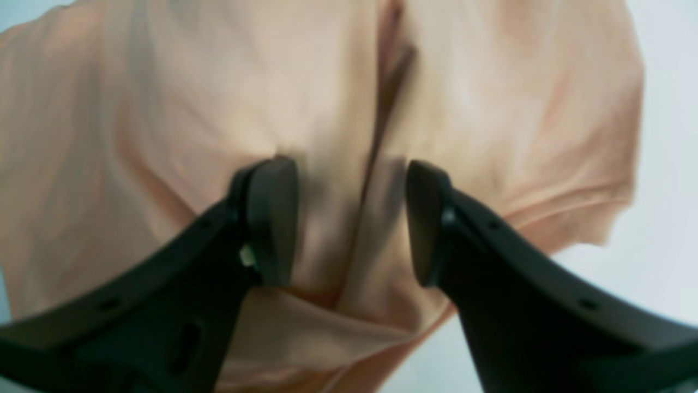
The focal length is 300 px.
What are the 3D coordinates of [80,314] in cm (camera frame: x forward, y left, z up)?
(5.1, 4.6, -2.0)

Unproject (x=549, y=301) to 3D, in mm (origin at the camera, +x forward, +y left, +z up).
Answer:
(54, -37, -19)

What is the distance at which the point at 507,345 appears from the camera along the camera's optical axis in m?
0.067

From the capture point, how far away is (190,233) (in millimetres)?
77

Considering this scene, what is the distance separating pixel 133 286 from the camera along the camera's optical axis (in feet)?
0.192

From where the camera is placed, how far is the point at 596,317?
49 mm

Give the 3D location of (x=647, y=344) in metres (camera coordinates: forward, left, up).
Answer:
(0.043, -0.044, -0.022)

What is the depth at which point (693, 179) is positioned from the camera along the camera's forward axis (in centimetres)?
15.9

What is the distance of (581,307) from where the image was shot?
52mm

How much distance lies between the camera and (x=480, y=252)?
0.239 feet

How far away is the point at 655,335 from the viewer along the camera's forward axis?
44 mm

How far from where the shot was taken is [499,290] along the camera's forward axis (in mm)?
67
